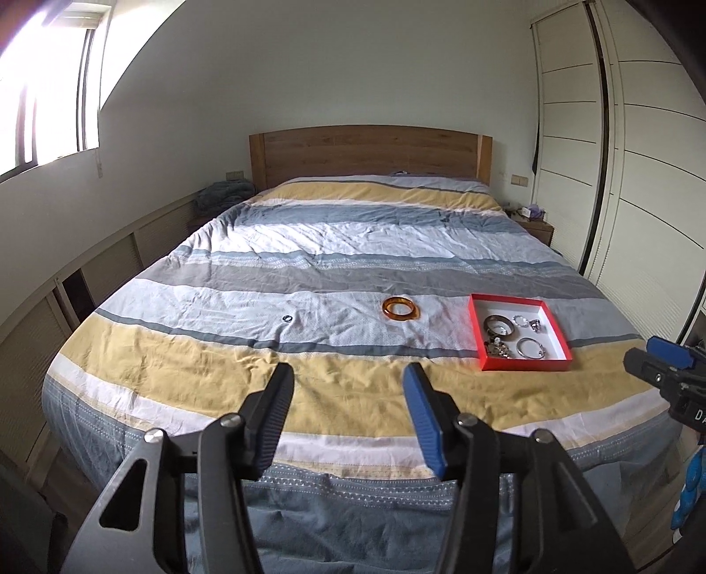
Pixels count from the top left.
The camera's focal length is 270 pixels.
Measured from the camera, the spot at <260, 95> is 1.586 metres away.
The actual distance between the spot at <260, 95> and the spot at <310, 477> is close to 2.304 metres.
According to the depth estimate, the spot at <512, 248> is 0.946 metres from the camera.
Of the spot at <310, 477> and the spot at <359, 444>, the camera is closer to the spot at <310, 477>.
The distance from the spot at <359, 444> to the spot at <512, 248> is 0.978 metres.
